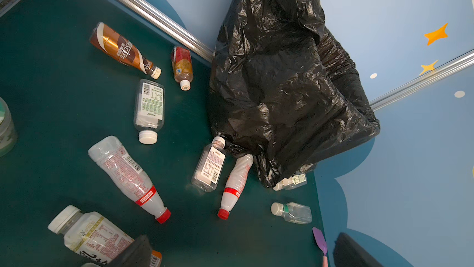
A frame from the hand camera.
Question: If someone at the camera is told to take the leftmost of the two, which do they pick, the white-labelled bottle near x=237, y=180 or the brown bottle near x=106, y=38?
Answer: the brown bottle

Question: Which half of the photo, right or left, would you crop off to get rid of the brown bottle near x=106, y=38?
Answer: left

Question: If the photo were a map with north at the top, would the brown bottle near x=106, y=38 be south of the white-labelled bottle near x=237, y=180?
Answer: no

